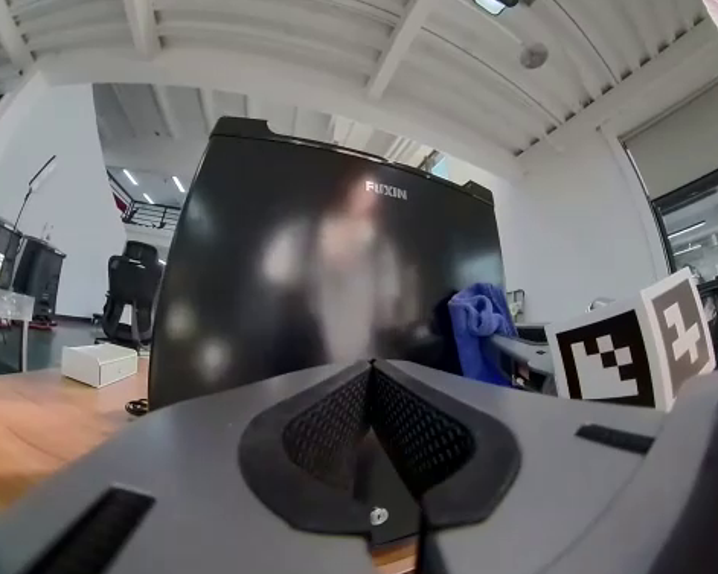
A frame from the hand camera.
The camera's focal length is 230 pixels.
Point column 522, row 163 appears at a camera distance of 2.084 metres.
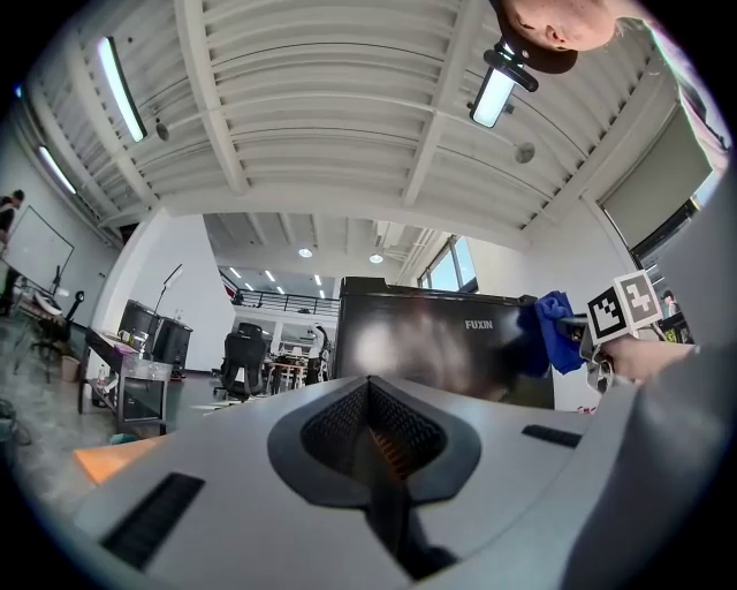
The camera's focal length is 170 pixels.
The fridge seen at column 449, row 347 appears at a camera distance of 0.222 metres.
